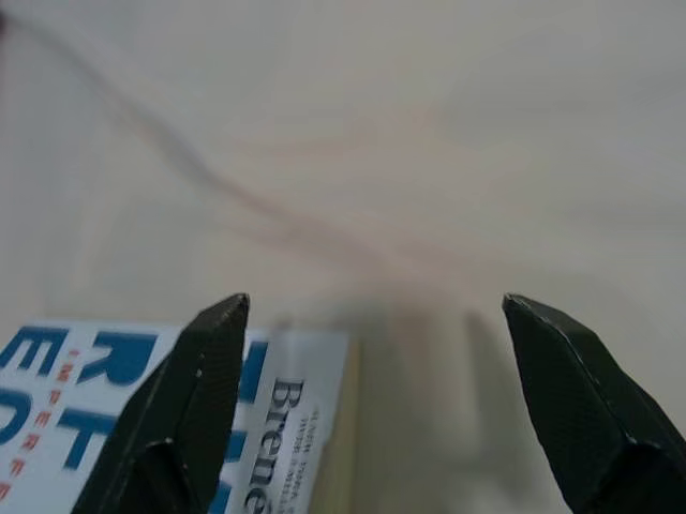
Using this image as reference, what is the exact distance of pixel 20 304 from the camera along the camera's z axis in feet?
0.788

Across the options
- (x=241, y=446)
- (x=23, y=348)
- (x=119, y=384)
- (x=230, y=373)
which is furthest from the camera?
(x=23, y=348)

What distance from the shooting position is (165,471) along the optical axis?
0.216ft

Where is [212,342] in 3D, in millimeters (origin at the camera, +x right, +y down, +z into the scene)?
(-24, 17, 82)

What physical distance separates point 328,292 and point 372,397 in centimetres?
4.3

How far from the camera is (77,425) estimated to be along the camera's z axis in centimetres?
17.9

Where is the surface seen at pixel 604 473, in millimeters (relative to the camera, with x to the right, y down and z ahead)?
(41, 34, 68)

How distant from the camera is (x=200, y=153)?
22.6 cm

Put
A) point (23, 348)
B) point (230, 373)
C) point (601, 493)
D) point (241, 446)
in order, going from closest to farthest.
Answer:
point (601, 493) → point (230, 373) → point (241, 446) → point (23, 348)

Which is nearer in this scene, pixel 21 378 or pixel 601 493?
pixel 601 493

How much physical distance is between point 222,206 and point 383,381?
0.374 feet

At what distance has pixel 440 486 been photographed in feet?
0.431

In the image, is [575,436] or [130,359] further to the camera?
[130,359]

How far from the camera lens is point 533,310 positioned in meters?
0.094

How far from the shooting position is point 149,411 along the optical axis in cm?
6.8

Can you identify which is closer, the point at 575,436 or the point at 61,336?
the point at 575,436

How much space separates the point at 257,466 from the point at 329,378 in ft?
0.118

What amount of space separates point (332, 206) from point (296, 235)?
0.020 meters

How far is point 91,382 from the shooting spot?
187mm

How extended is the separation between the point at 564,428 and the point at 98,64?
334mm

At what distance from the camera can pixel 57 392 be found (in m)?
0.192

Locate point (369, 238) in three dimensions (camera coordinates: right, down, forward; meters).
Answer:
(0.011, -0.006, 0.172)

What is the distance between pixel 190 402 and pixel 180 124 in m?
0.205
